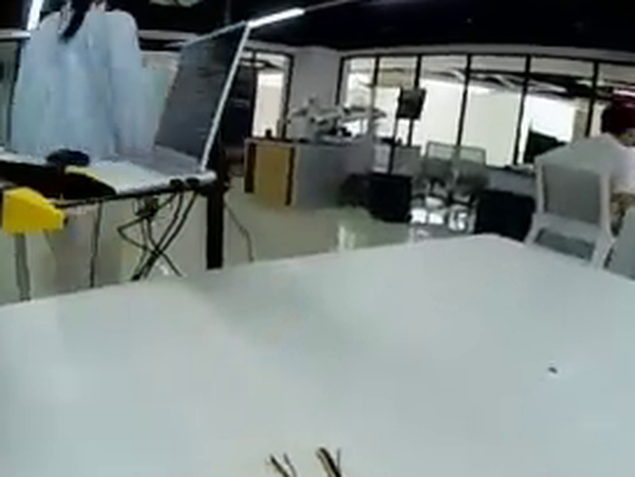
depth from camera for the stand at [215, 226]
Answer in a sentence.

The camera sees the stand at [215, 226] at a depth of 0.94 m.

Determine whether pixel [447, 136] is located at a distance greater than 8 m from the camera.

nope

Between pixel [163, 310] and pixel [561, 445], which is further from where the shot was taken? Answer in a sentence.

As for pixel [561, 445] and pixel [163, 310], the farther away is pixel [163, 310].

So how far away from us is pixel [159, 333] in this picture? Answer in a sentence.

By my estimate, pixel [159, 333] is 0.54 m from the camera.

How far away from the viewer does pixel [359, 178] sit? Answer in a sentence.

In this image, the depth of pixel [359, 178] is roughly 5.54 m.

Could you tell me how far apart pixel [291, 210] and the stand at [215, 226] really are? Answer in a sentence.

The estimated distance from the stand at [215, 226] to pixel [291, 210] is 4.25 m.

